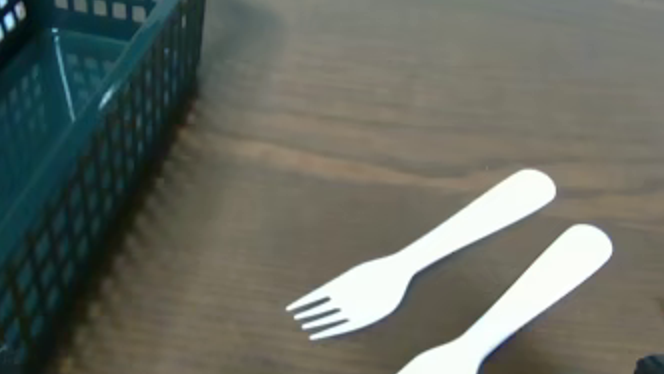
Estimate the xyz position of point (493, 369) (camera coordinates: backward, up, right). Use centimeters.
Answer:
(-26.2, -7.2, 6.4)

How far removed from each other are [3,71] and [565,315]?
311 mm

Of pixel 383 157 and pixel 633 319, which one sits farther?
pixel 383 157

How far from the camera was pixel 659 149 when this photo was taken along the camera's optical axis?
0.370m

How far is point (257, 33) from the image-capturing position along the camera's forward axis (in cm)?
40.8

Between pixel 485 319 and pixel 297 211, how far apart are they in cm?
9.7

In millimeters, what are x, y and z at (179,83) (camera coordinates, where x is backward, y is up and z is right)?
(-327, 53, -78)

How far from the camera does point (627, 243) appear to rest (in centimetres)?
31.7

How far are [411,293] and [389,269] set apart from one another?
0.048 ft

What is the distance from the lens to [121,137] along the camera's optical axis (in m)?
0.250

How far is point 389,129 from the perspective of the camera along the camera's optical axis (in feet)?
1.167

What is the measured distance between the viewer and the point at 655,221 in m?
0.330

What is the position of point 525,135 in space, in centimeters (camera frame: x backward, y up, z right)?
(-36.5, 2.9, 10.8)

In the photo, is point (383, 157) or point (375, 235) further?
point (383, 157)

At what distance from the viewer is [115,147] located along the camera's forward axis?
24.4cm

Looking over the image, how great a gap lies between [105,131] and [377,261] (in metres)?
0.131

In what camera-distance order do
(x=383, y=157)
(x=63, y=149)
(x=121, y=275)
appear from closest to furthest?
(x=63, y=149) → (x=121, y=275) → (x=383, y=157)

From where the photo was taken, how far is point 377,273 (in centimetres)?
28.8

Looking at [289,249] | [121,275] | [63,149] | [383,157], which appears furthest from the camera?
[383,157]

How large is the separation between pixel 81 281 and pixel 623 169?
27.9 centimetres

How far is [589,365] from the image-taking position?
0.268 m

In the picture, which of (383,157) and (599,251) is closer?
(599,251)

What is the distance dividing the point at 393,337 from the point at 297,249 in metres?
0.058
